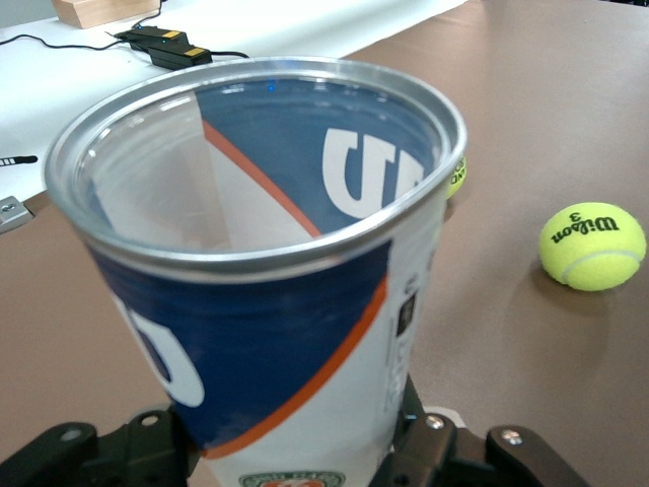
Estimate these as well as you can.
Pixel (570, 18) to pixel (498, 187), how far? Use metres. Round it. 0.67 m
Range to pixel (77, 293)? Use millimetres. 302 mm
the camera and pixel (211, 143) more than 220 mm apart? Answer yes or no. no
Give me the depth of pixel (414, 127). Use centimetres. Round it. 10 cm
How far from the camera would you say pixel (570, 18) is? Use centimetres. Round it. 80 cm
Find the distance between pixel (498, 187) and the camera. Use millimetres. 396 mm
